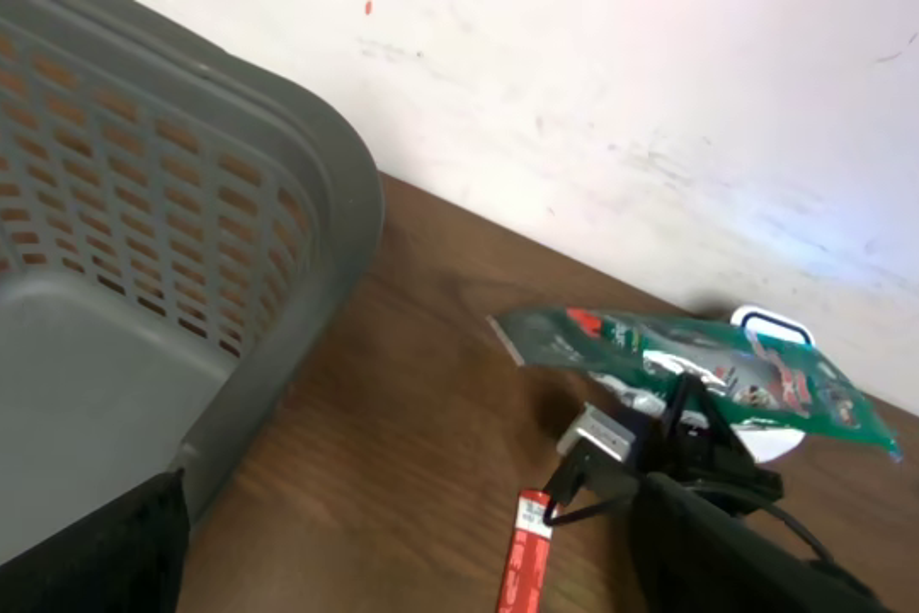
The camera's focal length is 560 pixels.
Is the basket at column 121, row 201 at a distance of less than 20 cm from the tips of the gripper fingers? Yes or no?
no
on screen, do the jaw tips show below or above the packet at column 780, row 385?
In the picture, the jaw tips are below the packet at column 780, row 385.
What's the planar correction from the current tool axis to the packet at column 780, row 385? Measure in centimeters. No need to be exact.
The in-plane displacement from the gripper axis to the packet at column 780, row 385 amounts to 28 cm right and 17 cm down.
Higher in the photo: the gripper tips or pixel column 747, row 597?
In the photo, the gripper tips appear higher than pixel column 747, row 597.
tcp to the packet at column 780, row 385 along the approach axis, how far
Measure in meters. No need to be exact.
The fingertips would draw even with the packet at column 780, row 385 after a forward move of 0.28 m.
